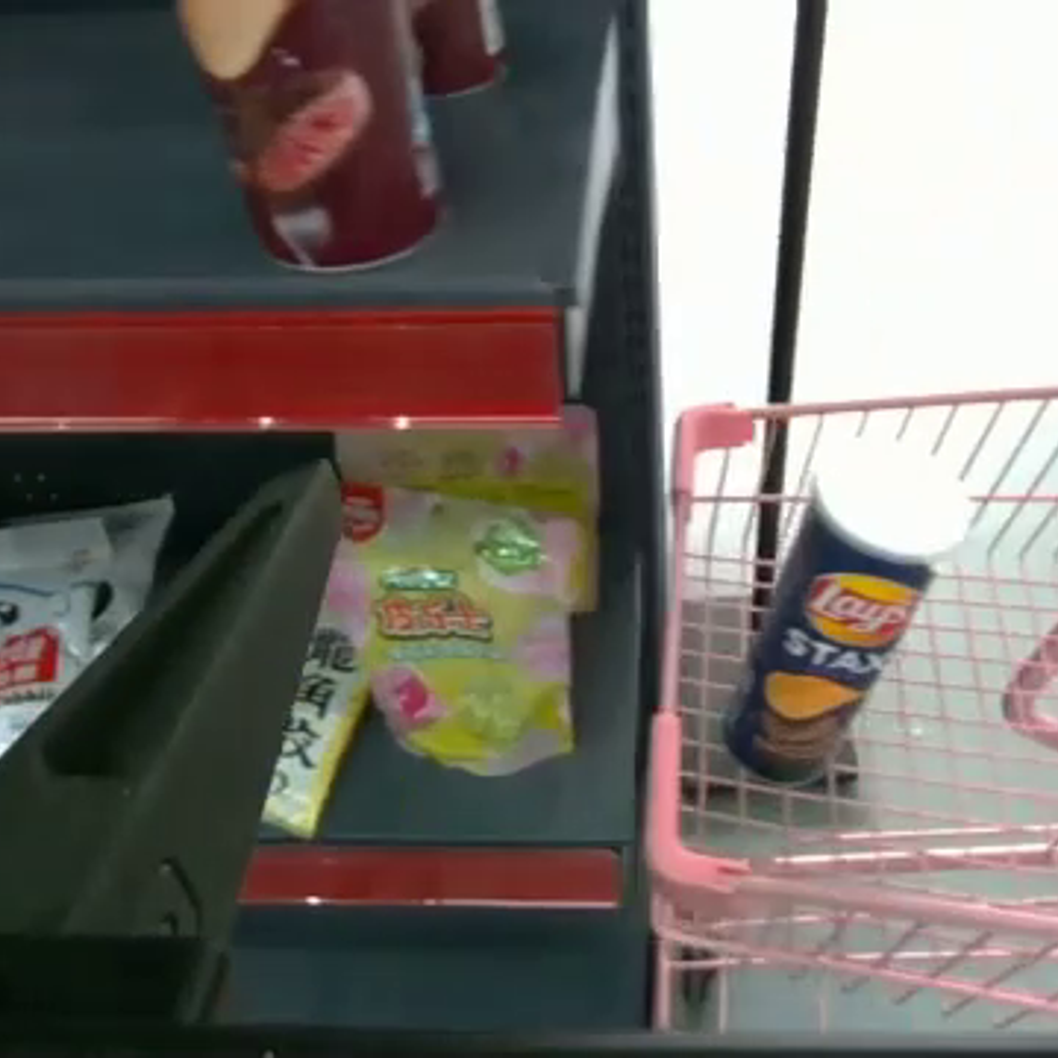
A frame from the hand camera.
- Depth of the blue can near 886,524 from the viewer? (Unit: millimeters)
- Roughly 405 millimeters.
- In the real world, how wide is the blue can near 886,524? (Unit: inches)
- Roughly 2.5 inches.
